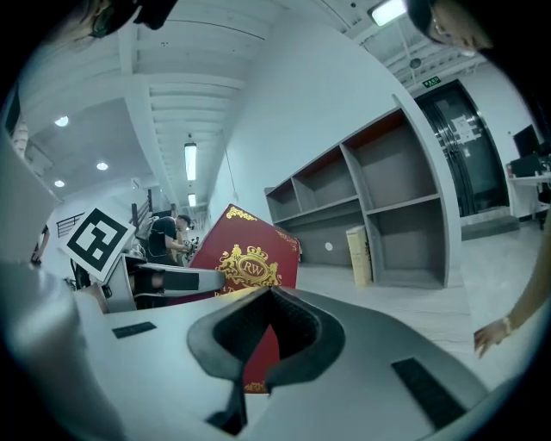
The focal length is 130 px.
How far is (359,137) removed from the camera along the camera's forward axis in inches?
15.00

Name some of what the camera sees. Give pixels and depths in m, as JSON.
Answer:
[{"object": "red book", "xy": [248, 258], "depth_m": 0.198}]

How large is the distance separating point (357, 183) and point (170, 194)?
3910 mm

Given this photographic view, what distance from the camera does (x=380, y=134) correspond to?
358 mm

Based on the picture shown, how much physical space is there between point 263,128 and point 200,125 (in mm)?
1424

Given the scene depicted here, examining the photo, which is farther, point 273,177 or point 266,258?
point 273,177

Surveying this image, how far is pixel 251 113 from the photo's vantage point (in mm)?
1091

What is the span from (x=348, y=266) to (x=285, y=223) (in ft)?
1.707

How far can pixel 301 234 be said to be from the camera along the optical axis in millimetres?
889

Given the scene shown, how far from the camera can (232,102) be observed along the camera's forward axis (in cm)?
139.2

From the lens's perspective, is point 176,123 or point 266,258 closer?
point 266,258

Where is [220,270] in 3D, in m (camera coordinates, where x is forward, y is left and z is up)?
(0.170, 0.076, -0.070)

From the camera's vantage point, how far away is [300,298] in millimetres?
83

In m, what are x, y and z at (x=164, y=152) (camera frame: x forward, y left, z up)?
(1.795, 2.029, 1.248)

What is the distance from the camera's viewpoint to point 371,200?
45.8 centimetres

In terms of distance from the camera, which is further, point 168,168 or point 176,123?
point 168,168

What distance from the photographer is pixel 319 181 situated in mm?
682

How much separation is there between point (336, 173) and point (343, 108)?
334mm
